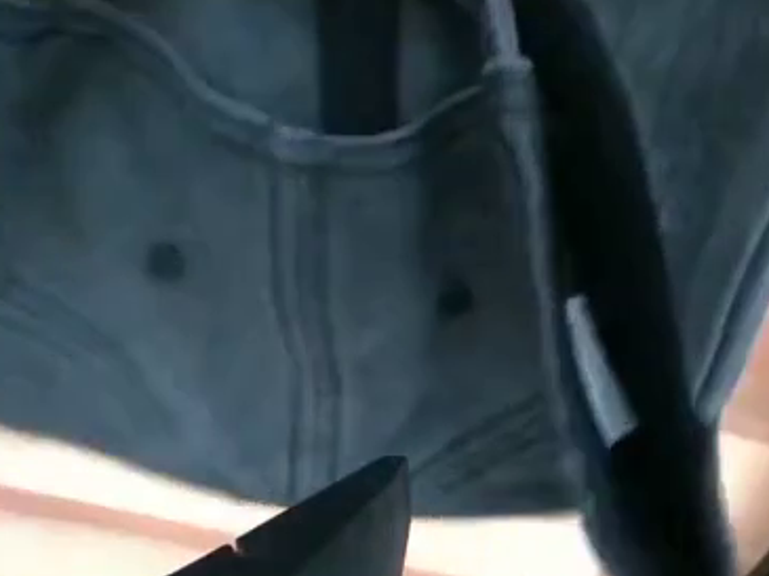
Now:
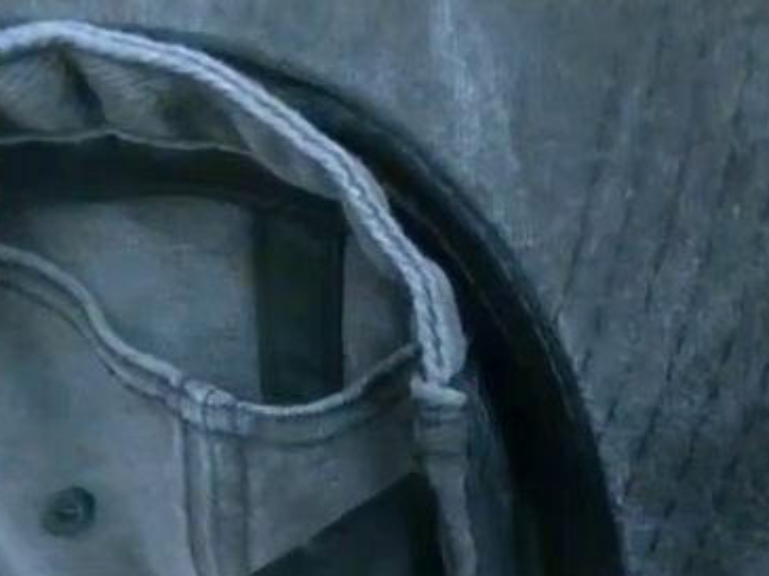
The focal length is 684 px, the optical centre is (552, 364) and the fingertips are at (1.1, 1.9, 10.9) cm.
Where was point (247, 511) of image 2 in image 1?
[326, 244]
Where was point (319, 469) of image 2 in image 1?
[388, 198]
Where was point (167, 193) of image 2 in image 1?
out of view
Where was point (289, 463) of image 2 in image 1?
[364, 193]
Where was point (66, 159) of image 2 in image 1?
out of view
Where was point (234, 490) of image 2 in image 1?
[316, 224]
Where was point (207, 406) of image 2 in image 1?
[293, 141]
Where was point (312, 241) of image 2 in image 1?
[378, 1]
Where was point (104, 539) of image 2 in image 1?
[189, 290]
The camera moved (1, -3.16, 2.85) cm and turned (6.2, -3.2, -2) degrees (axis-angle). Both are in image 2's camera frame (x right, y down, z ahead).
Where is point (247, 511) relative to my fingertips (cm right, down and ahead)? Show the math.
Same point in image 1: (326, 244)
Lens distortion: small
With the camera's turn undone = (326, 244) rotated by (-6.2, 3.2, 2) degrees = (373, 314)
Parallax in y = 314 - 511 = -197 px
Pixels from centre = 314 - 364 = -50 px
Depth = (focal length · move down - pixels from centre · move ahead) / parallax = (684 · (-3.16) - (-50) · 2.85) / (-197) = (-2161.44 - (-142.5)) / (-197) = -2018.94 / (-197) = 10.2 cm
Right of the camera = (x - centre x) · depth / focal length = (247 - 552) · 10.2 / 684 = -4.5 cm
Down from the camera = (y - centre y) · depth / focal length = (511 - 364) · 10.2 / 684 = 2.2 cm
Offset = (right, down, depth) - fingertips = (-4.5, 2.2, 10.2) - (1.1, 1.9, 10.9) = (-5.6, 0.3, -0.7) cm
Between the fingers? no
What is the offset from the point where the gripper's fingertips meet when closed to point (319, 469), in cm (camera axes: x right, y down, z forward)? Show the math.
Same point in image 1: (388, 198)
Lens distortion: small
With the camera's turn undone = (388, 198) rotated by (-6.2, 3.2, 2) degrees = (435, 271)
Parallax in y = 271 - 469 = -198 px
Pixels from centre = 271 - 364 = -93 px
Depth = (focal length · move down - pixels from centre · move ahead) / parallax = (684 · (-3.16) - (-93) · 2.85) / (-198) = (-2161.44 - (-265.05)) / (-198) = -1896.39 / (-198) = 9.6 cm
Right of the camera = (x - centre x) · depth / focal length = (319 - 552) · 9.6 / 684 = -3.3 cm
Down from the camera = (y - centre y) · depth / focal length = (469 - 364) · 9.6 / 684 = 1.5 cm
Offset = (right, down, depth) - fingertips = (-3.3, 1.5, 9.6) - (1.1, 1.9, 10.9) = (-4.4, -0.4, -1.3) cm
Between the fingers? maybe
